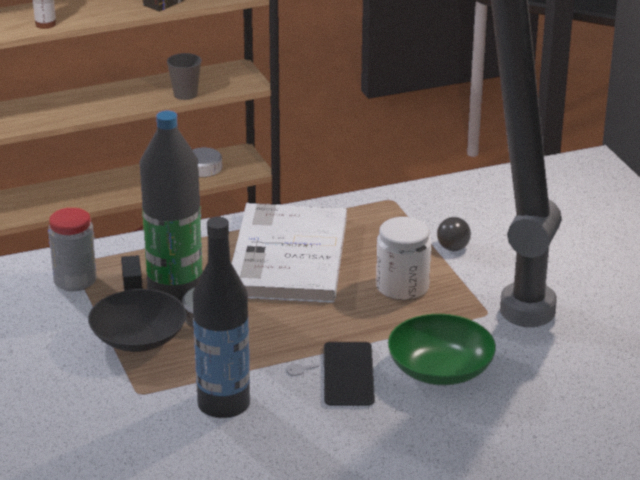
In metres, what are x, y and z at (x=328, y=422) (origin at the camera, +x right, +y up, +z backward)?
(0.012, -0.257, -2.375)

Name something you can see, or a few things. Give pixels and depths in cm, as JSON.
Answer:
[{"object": "bowl", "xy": [137, 319], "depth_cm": 257.9}]

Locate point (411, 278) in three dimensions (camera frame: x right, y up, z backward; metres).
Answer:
(0.141, -0.059, -2.607)

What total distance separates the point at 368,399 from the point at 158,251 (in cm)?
41.2

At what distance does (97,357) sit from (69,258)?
0.624 ft

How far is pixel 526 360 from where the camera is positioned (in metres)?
2.50

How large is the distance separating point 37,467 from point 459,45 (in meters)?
2.66

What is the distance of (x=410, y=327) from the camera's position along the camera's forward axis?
99.16 inches

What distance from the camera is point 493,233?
2.80 meters

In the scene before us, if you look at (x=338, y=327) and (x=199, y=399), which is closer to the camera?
(x=199, y=399)

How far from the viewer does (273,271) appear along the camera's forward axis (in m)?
2.66

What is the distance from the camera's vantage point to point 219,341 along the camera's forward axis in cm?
231.1

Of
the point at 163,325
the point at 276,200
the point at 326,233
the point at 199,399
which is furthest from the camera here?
the point at 276,200

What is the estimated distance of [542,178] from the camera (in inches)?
97.10

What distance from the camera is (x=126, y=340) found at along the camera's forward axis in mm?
2534

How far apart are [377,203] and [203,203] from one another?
1371 millimetres

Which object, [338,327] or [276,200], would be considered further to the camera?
[276,200]

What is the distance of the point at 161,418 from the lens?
2.38 metres
